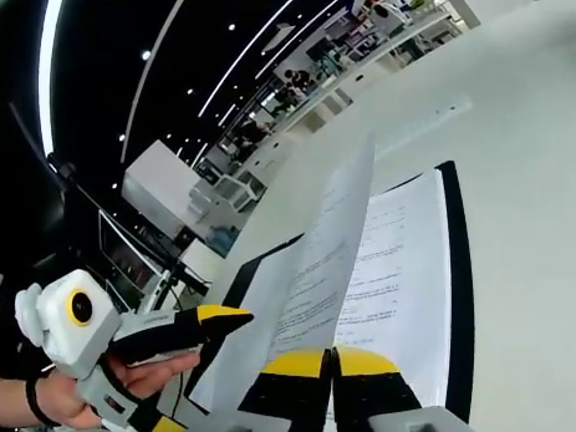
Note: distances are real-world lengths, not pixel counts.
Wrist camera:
Can you estimate how far the spot at pixel x=261, y=23 is from the spot at pixel x=324, y=56?
Answer: 157.6 cm
what is distance of the spot at pixel x=324, y=56 to the camera
Answer: 491.6 cm
Has the spot at pixel x=417, y=229 got more than 10 cm of space between it and the camera? True or false?
Answer: true
what is distance between the spot at pixel x=207, y=211 and the spot at pixel x=235, y=279
Answer: 370.9 cm
